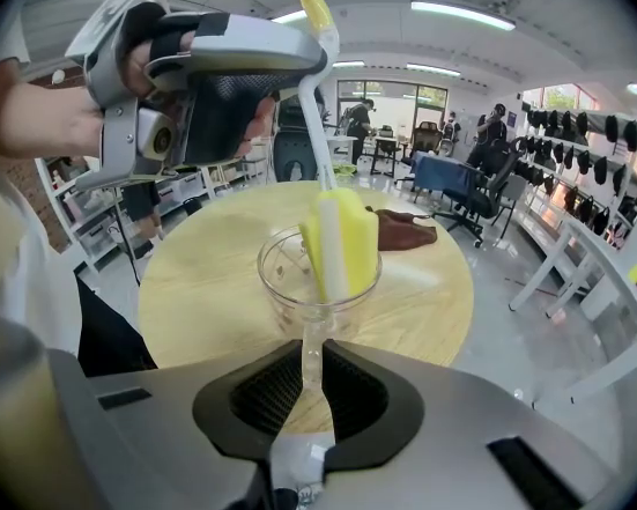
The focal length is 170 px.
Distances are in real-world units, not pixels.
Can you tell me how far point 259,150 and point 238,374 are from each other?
3649 mm

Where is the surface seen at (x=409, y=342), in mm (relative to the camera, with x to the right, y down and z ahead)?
(92, 89, 156)

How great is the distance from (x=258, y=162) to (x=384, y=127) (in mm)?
3678

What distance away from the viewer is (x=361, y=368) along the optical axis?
7.0cm

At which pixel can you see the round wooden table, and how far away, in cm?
(402, 297), 19.9 cm

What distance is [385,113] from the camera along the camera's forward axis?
4.023m

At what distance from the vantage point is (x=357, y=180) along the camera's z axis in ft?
9.550

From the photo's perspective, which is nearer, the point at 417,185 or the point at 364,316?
the point at 364,316

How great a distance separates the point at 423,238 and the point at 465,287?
108 millimetres

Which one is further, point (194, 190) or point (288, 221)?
point (194, 190)

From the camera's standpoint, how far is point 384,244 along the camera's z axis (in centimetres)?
26.9

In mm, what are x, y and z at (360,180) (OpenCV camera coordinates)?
(733, -1302, 2908)

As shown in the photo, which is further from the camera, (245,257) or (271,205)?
(271,205)

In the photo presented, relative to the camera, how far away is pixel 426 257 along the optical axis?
25.6cm

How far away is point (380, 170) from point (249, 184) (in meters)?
2.683

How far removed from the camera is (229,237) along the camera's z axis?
30.0cm

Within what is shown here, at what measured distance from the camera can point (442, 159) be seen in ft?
5.660

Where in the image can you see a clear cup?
[296,282]

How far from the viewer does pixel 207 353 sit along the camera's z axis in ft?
0.475
